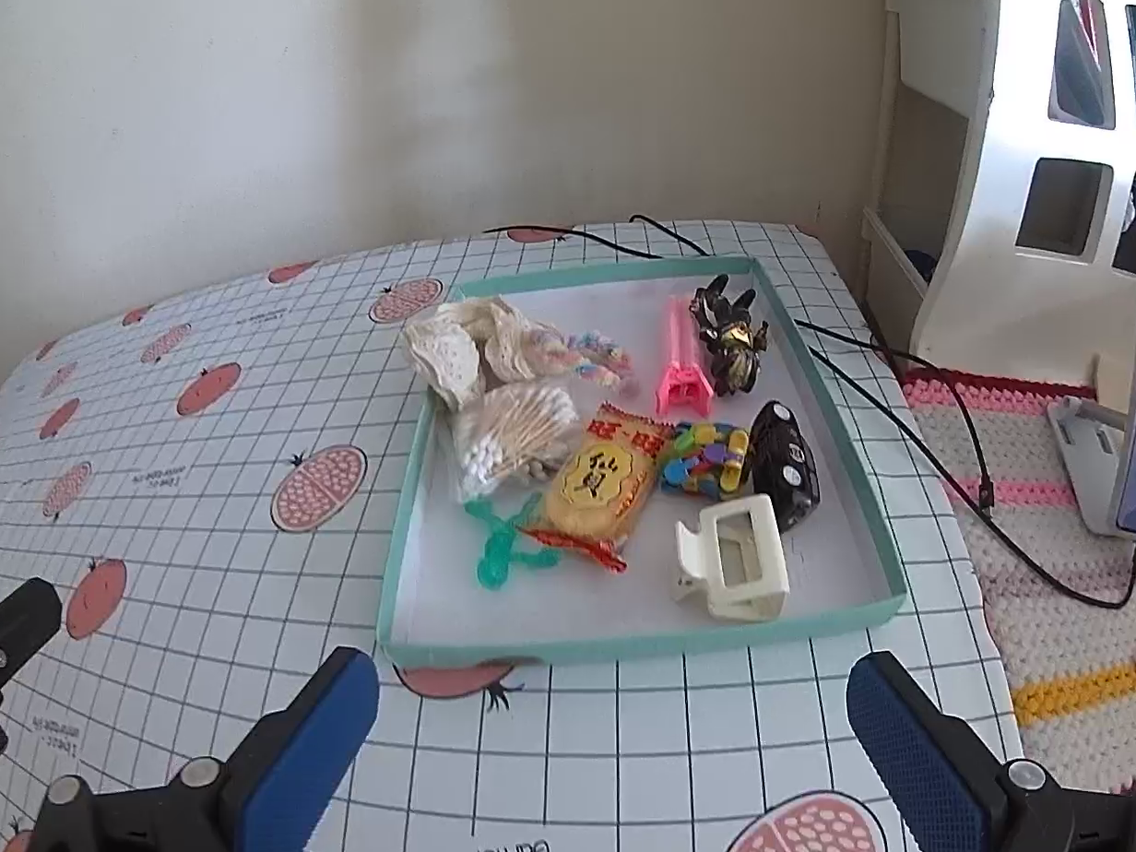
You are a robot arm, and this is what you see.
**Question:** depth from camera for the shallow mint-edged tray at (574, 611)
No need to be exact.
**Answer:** 26 centimeters

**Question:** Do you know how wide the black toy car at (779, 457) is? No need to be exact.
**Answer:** 3 centimeters

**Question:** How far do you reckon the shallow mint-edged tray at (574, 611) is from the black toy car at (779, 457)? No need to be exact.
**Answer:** 12 centimeters

